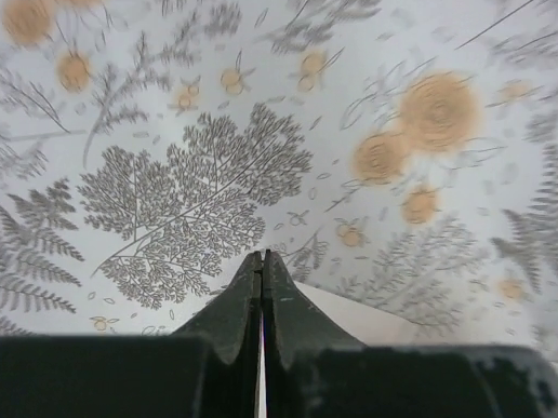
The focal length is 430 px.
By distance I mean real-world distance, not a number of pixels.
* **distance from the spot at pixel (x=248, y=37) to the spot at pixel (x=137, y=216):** 12.7 centimetres
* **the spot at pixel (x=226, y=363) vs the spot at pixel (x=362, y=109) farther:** the spot at pixel (x=362, y=109)
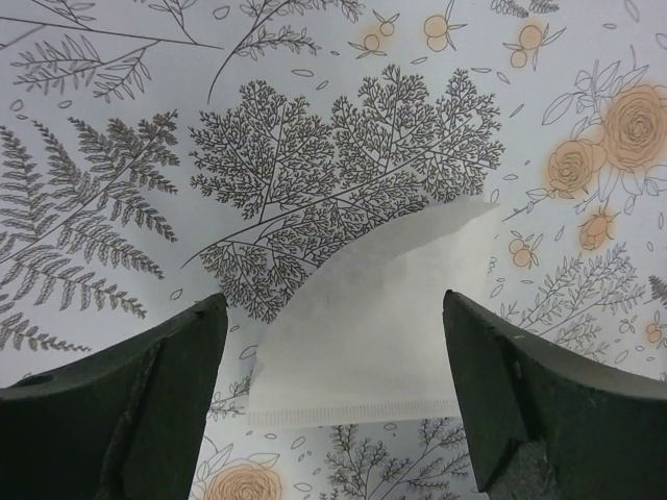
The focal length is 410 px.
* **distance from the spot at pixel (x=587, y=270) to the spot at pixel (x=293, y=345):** 16.5 centimetres
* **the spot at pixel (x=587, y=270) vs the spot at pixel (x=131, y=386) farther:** the spot at pixel (x=587, y=270)
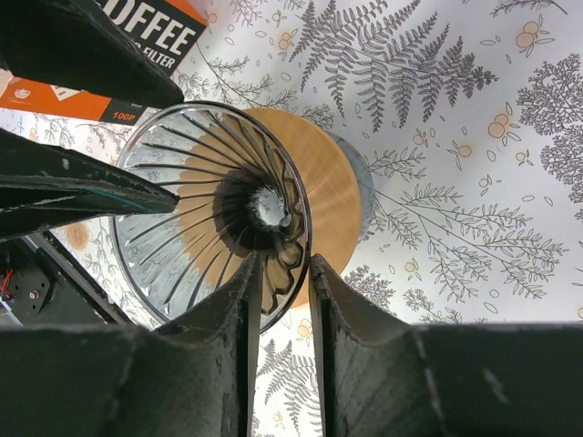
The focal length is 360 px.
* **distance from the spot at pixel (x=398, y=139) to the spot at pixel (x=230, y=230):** 14.9 centimetres
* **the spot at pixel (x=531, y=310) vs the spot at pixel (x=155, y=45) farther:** the spot at pixel (x=155, y=45)
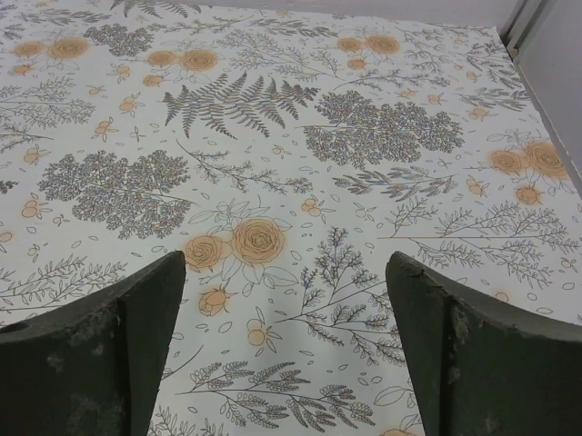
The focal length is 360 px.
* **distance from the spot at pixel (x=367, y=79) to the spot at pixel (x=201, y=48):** 19.0 centimetres
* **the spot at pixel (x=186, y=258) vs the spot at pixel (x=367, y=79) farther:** the spot at pixel (x=367, y=79)
